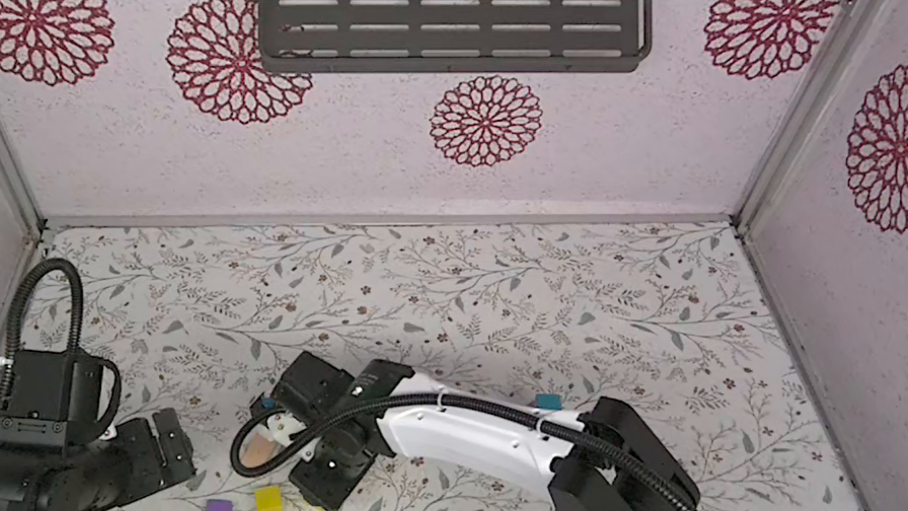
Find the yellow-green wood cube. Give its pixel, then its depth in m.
(271, 505), 0.919 m
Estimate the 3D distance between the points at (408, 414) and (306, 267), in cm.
56.6
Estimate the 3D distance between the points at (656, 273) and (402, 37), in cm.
55.2
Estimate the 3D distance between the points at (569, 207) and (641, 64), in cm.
35.7
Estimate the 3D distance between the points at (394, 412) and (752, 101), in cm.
81.9
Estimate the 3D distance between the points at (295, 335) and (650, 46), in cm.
60.3
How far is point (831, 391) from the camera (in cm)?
108.3
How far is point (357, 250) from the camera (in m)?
1.209
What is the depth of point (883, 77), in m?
0.976
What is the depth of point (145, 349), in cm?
108.2
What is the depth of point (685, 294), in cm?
115.1
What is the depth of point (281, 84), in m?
1.091
